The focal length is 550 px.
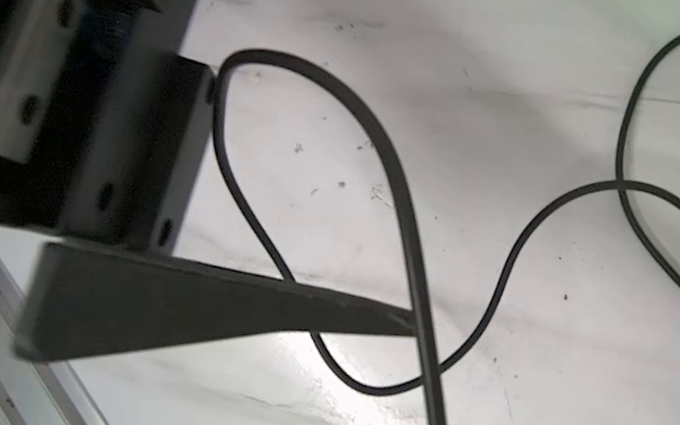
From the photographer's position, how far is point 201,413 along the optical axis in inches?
11.36

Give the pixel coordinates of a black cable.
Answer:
[415,273]

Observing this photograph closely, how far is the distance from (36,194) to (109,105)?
0.072ft

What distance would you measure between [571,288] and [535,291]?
1.5 centimetres

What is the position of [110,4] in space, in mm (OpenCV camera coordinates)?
(-47, -41, 128)

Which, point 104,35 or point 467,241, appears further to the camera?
point 467,241

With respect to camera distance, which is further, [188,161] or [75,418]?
[75,418]

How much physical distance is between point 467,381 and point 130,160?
6.20 inches

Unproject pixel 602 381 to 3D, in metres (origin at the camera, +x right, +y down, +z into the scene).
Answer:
(0.107, 0.064, 0.207)

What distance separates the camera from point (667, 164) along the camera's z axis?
0.672 ft

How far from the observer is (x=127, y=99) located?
136mm

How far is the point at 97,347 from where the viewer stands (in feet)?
0.357

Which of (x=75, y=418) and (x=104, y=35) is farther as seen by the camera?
(x=75, y=418)

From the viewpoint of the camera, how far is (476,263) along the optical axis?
236mm

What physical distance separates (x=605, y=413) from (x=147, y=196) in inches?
7.15

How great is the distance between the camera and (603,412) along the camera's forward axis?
205 mm

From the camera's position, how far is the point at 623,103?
8.48 inches

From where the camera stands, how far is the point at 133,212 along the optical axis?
15.2cm
